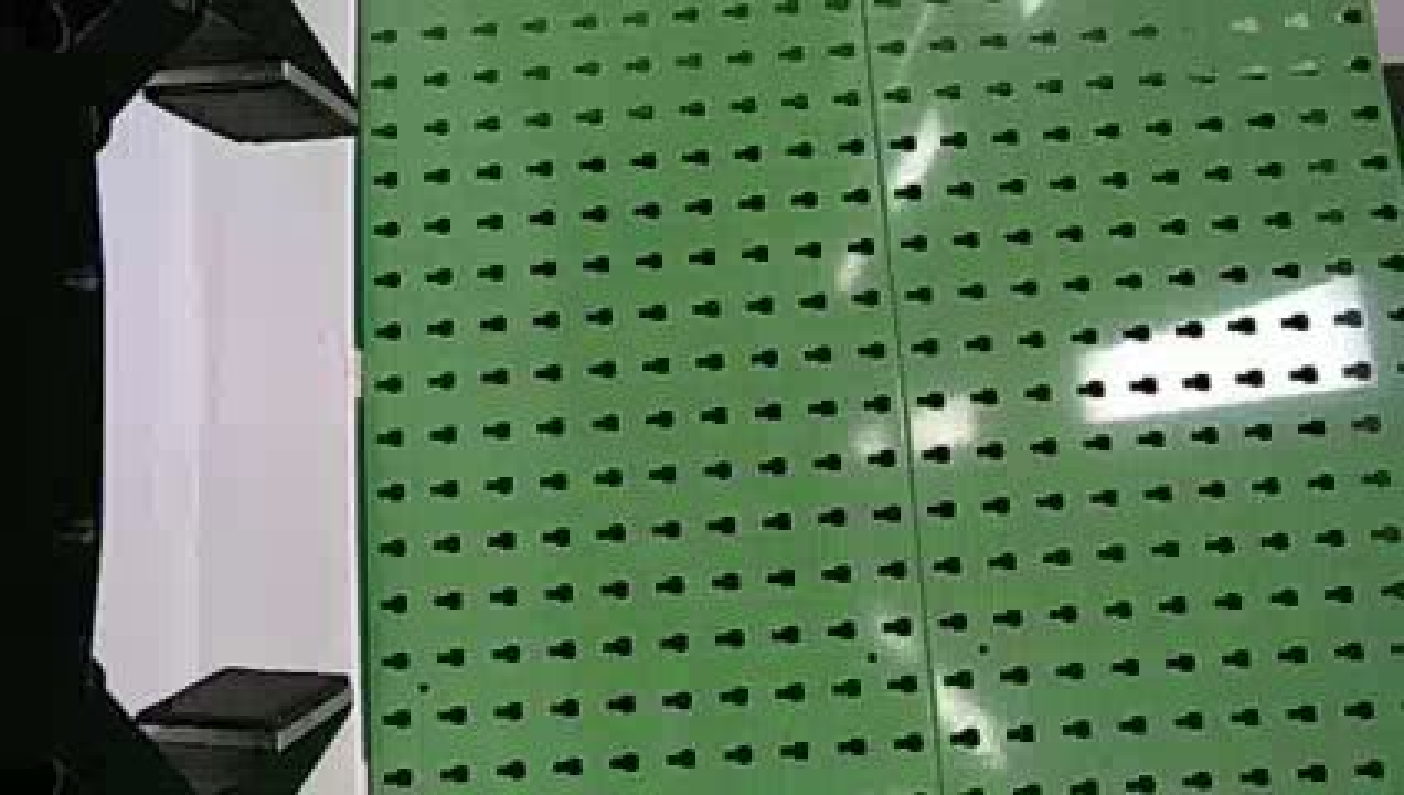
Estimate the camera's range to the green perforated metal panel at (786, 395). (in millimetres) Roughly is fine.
654 millimetres
